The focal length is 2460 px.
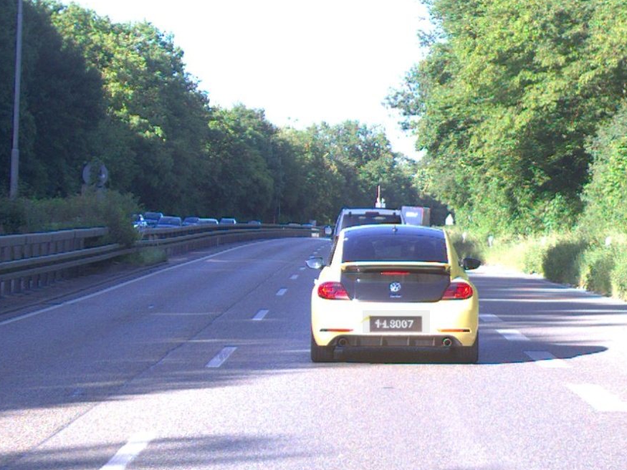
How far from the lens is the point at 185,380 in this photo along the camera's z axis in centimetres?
2305

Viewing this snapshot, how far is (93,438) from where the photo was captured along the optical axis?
1706cm

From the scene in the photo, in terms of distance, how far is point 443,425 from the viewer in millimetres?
18011

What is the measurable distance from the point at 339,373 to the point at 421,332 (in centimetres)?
94

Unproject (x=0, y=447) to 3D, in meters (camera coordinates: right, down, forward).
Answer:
(-2.09, 1.41, 16.49)

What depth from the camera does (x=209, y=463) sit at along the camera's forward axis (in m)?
15.3

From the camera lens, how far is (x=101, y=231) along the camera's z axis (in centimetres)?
5371

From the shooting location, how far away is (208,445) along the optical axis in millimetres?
16451

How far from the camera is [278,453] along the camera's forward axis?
15.9 metres

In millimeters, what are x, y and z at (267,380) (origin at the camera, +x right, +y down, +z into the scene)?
(-427, 1356, 23009)

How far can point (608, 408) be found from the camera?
19576 millimetres

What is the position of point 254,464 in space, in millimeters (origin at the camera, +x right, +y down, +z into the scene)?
(-370, 1428, 15360)

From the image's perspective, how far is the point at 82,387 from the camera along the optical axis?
21870mm
